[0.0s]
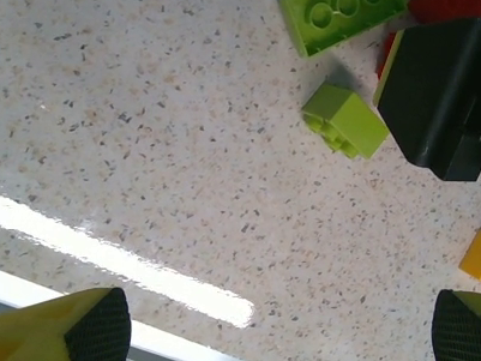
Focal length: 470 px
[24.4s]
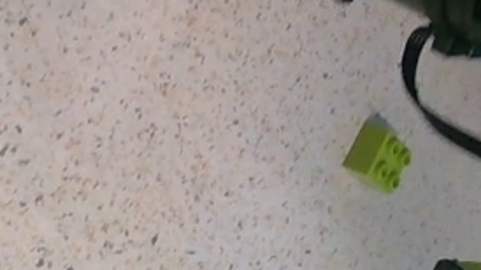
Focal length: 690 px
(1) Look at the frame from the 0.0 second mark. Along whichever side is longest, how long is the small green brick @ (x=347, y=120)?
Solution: Around 43 mm
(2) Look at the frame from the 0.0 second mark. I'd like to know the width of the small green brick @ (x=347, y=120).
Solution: Around 27 mm
